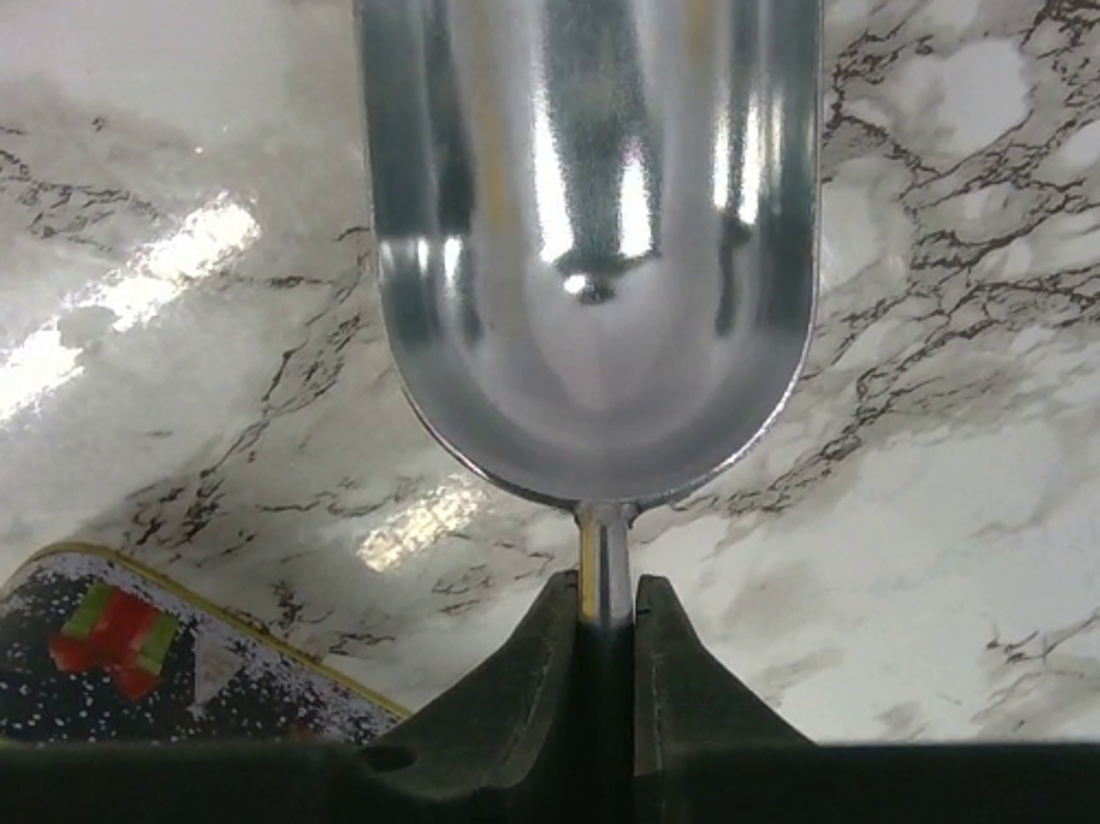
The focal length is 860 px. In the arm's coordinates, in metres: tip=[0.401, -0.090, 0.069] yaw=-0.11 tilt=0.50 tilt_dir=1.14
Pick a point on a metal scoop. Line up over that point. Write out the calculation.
Metal scoop: at (592, 119)
Spot straight below the gripper: (582, 481)
Offset right in the image ~ -0.002 m
Offset up in the image ~ 0.076 m
Image right, in the arm's axes = (cos(yaw), sin(yaw)) = (cos(-0.11), sin(-0.11)) = (0.994, -0.110)
Image up, in the arm's axes = (-sin(yaw), cos(yaw)) = (0.110, 0.994)
Move = offset right * image right + offset up * image up = -0.002 * (0.994, -0.110) + 0.076 * (0.110, 0.994) = (0.006, 0.076) m
Target = tip + move = (0.401, -0.090) + (0.006, 0.076) = (0.407, -0.014) m
Distance to move = sqrt(0.006**2 + 0.076**2) = 0.076 m
Lined up already (within 0.02 m)? 0.076 >= 0.02, so no
